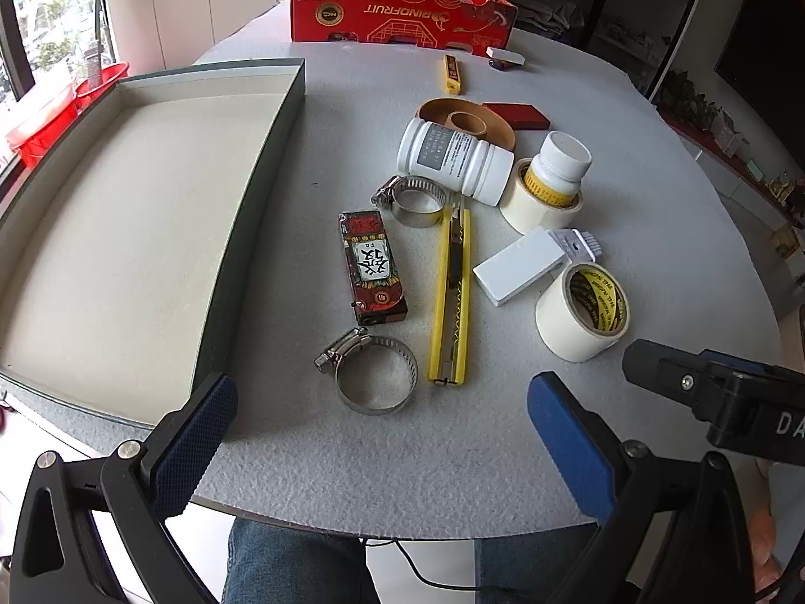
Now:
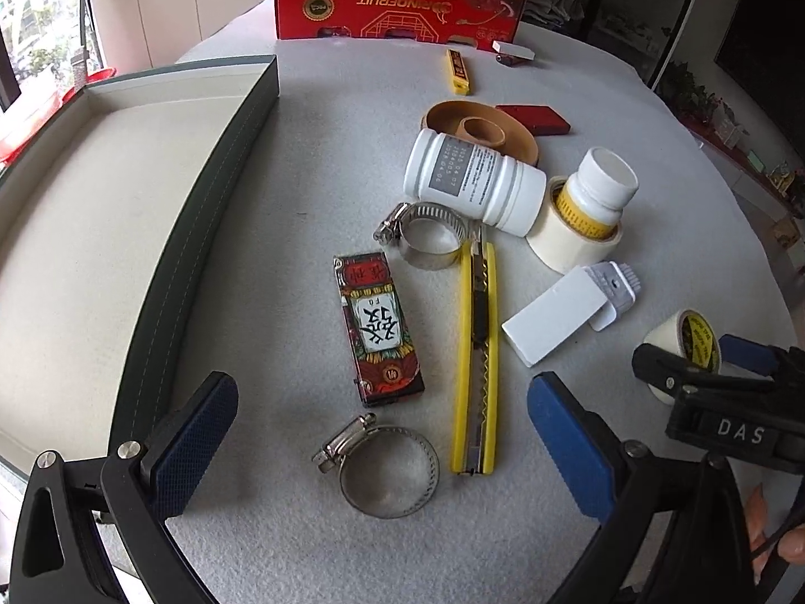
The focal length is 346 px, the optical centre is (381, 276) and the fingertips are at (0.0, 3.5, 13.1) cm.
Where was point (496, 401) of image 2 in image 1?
[467, 327]
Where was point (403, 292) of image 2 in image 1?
[393, 242]
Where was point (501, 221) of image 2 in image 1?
[476, 192]
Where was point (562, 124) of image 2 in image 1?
[543, 120]
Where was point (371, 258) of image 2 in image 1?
[368, 215]
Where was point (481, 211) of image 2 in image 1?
[459, 183]
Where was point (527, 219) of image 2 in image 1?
[496, 190]
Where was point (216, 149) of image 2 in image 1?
[265, 145]
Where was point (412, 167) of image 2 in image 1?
[403, 148]
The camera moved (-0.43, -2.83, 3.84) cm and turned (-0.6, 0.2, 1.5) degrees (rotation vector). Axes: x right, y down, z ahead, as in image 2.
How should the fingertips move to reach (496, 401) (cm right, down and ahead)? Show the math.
Same point in image 1: (467, 327)
Lens distortion: too large to triangulate
Estimated depth ≈ 12.6 cm
Right of the camera ≈ 4.6 cm
Down from the camera ≈ 5.0 cm
Offset = (right, down, depth) − fingertips = (4.6, 5.0, 12.6) − (0.0, 3.5, 13.1) = (4.6, 1.5, -0.5) cm
Would closing now pinch that exact spot? maybe
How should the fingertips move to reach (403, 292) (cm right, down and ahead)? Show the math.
Same point in image 1: (393, 242)
Lens distortion: small
With the camera's turn undone = (393, 242) rotated by (0.6, -0.2, -1.5) degrees = (391, 238)
Shift in y = 238 − 292 = -54 px
Pixels from centre = 238 − 276 = -38 px
Depth = (focal length × move down − pixels from centre × move ahead) / shift = (346 × (-2.83) − (-38) × 3.84) / (-54) = (-979.18 − (-145.92)) / (-54) = -833.26 / (-54) = 15.4 cm
Right of the camera = (x − centre x) × depth / focal length = (403 − 381) × 15.4 / 346 = 1.0 cm
Down from the camera = (y − centre y) × depth / focal length = (292 − 276) × 15.4 / 346 = 0.7 cm
Offset = (right, down, depth) − fingertips = (1.0, 0.7, 15.4) − (0.0, 3.5, 13.1) = (1.0, -2.8, 2.3) cm
Would closing now pinch that exact spot? no
